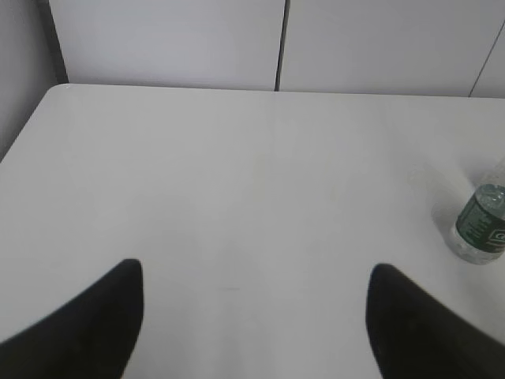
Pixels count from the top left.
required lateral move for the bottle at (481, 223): right
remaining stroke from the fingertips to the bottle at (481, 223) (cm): 27.8
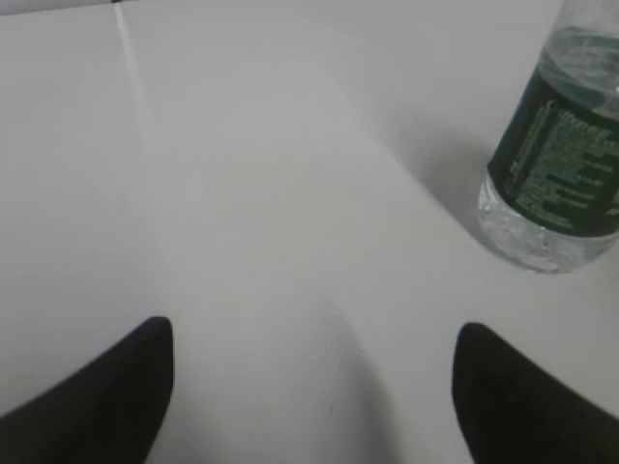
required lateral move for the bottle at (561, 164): right
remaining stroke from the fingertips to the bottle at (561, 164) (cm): 6.9
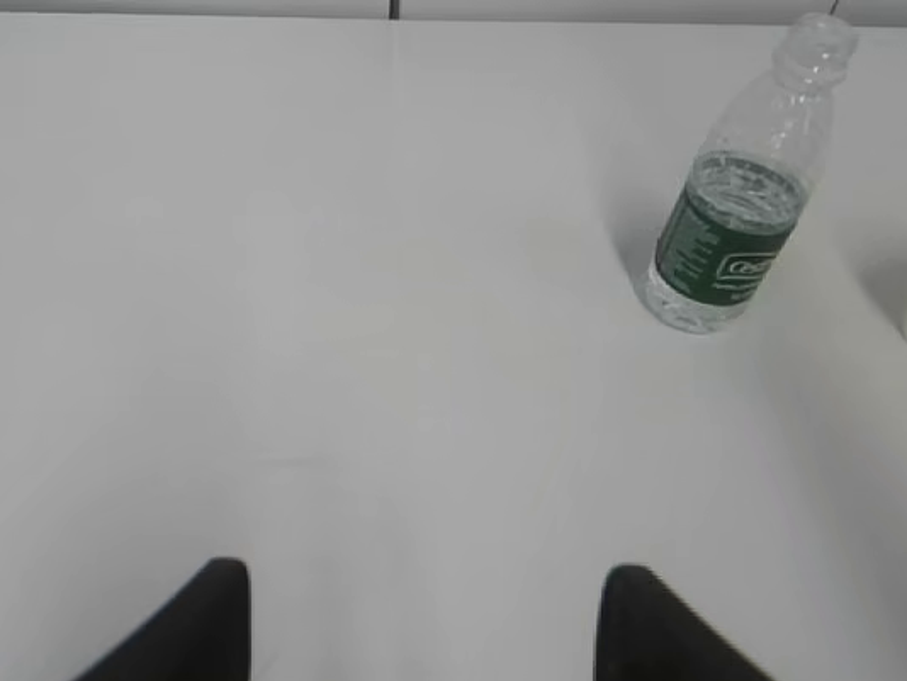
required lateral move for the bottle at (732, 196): right
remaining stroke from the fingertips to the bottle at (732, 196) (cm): 32.1
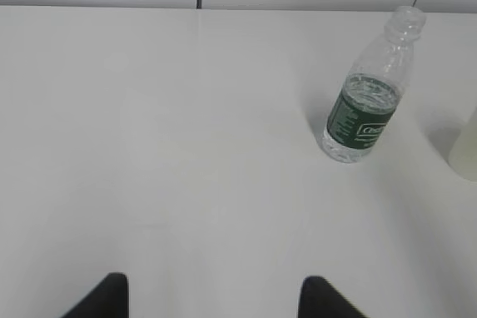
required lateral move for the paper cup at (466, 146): right
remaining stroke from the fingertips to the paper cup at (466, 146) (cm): 34.2
